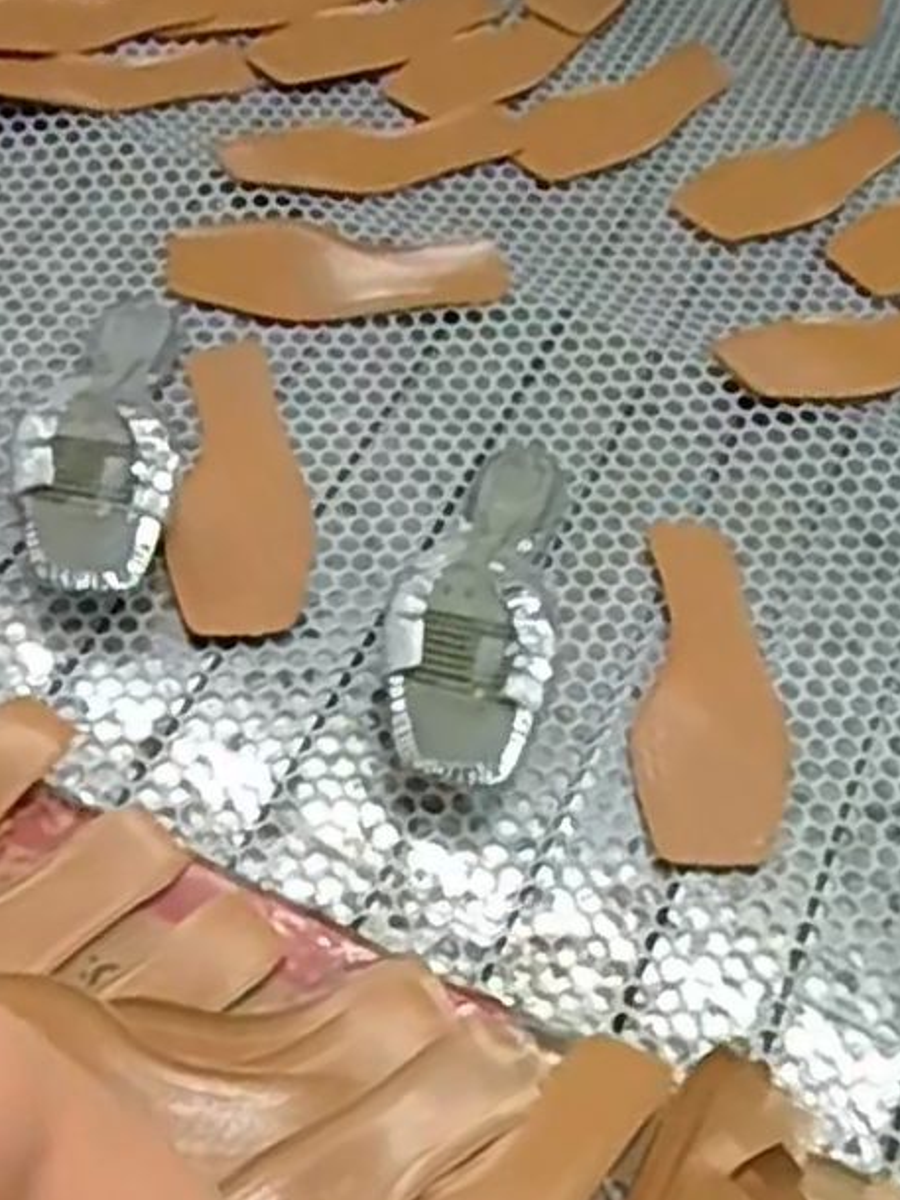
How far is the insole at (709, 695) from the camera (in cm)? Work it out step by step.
Edges: (707, 525), (707, 871)
Actual size ≈ 18.7 cm
Size in the image = 871 - 525 = 346 px
Focal length ≈ 1430 px
Distance from the camera = focal length · actual size / size in the image = 1430 · 18.7 / 346 = 77.3 cm
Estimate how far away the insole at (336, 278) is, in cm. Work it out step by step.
Edges: (163, 258), (501, 298)
Actual size ≈ 21.7 cm
Size in the image = √((501 - 163)² + (298 - 258)²) = 340 px
Distance from the camera = focal length · actual size / size in the image = 1430 · 21.7 / 340 = 91.3 cm
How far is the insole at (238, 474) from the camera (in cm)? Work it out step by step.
Edges: (240, 340), (238, 640)
Actual size ≈ 17.1 cm
Size in the image = √((240 - 238)² + (640 - 340)²) = 300 px
Distance from the camera = focal length · actual size / size in the image = 1430 · 17.1 / 300 = 81.5 cm
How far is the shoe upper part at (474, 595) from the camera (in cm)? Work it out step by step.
Edges: (504, 446), (476, 790)
Actual size ≈ 18.3 cm
Size in the image = √((504 - 476)² + (790 - 446)²) = 345 px
Distance from the camera = focal length · actual size / size in the image = 1430 · 18.3 / 345 = 75.9 cm
